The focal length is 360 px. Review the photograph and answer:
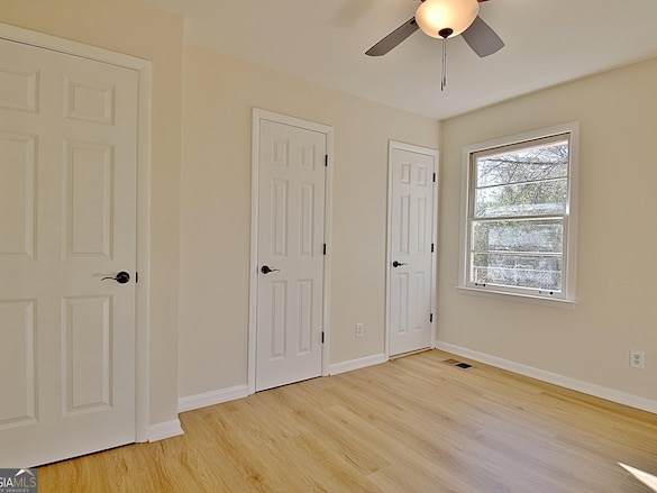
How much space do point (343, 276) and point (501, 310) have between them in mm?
1578

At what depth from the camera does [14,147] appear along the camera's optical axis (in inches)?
69.5

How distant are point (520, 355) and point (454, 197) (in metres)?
1.70

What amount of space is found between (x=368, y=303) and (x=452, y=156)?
1.87 m

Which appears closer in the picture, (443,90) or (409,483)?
(409,483)

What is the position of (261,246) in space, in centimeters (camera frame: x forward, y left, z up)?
(281, 53, 0)

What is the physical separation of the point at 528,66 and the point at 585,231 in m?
1.38

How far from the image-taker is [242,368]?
2735mm

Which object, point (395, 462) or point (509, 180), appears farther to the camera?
point (509, 180)

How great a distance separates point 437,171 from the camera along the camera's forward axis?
13.2 ft

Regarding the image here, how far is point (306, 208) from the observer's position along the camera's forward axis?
9.98ft

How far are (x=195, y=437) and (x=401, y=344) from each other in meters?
2.24

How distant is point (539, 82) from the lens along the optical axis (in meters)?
3.02

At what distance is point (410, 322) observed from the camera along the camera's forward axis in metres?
3.85

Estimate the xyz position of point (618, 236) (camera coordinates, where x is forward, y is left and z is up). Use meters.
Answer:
(2.78, -2.21, 0.08)

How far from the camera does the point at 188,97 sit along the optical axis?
8.09ft

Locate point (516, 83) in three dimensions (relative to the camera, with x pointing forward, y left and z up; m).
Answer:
(3.05, -1.57, 1.37)

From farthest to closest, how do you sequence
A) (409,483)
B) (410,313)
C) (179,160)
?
(410,313), (179,160), (409,483)

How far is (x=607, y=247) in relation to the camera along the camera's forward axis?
2835 mm

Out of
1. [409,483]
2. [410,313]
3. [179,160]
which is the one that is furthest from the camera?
[410,313]

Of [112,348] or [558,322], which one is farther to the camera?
[558,322]

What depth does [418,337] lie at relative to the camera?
393 cm

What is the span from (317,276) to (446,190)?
6.18 ft
